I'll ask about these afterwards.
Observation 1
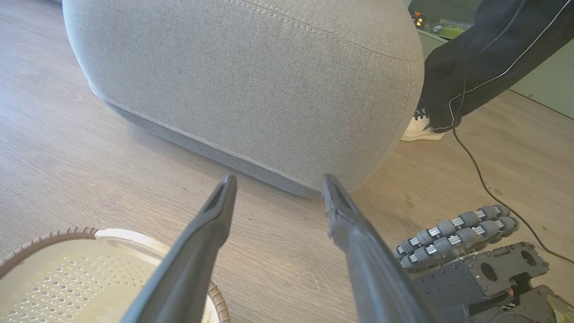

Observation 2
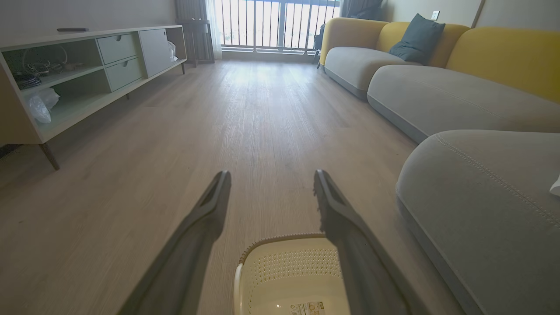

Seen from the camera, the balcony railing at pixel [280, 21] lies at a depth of 3.172 meters.
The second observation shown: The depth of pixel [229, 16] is 3.045 meters.
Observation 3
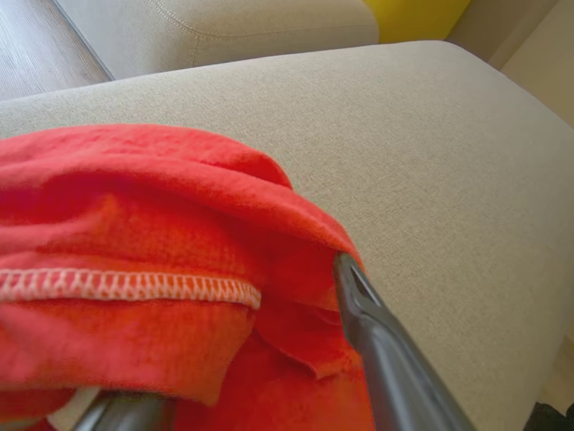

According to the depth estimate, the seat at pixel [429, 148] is 0.383 meters from the camera.
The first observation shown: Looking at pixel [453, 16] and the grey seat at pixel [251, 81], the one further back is pixel [453, 16].
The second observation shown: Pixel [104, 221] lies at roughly 0.681 meters from the camera.
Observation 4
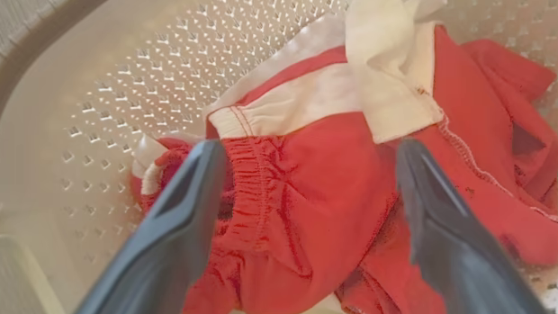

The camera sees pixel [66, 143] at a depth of 0.216 meters.
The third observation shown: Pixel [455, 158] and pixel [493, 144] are 0.100 meters apart.
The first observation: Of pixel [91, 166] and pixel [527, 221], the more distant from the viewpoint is pixel [527, 221].
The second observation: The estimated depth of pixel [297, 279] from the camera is 0.537 meters.
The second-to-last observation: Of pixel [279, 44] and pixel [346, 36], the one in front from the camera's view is pixel [279, 44].
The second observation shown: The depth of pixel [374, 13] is 2.796 meters.
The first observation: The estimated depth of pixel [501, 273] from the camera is 0.283 meters.
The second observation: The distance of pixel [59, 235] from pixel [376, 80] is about 1.821 meters.
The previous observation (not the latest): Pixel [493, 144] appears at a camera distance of 0.436 meters.
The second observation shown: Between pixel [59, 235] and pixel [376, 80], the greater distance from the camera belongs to pixel [376, 80].
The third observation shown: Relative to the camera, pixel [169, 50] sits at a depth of 0.488 meters.
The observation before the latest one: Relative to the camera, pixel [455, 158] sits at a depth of 0.387 meters.
